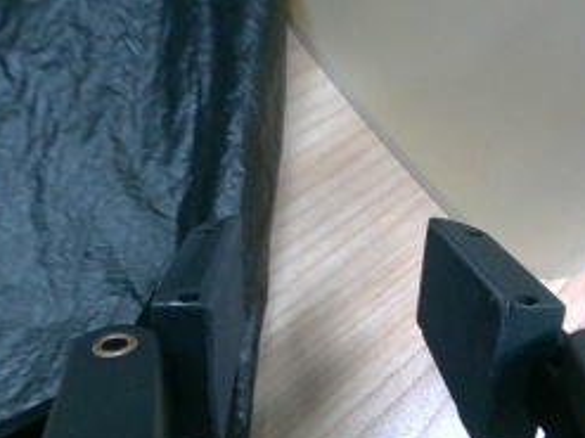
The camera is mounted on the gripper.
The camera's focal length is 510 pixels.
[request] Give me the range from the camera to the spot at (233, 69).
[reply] 14.7 cm
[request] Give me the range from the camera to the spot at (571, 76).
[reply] 10.9 cm
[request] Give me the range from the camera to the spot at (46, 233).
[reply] 13.3 cm
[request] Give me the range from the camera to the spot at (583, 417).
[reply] 6.1 cm
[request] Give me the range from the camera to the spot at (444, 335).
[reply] 8.9 cm
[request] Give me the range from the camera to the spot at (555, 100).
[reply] 11.4 cm
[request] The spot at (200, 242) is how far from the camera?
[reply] 8.8 cm
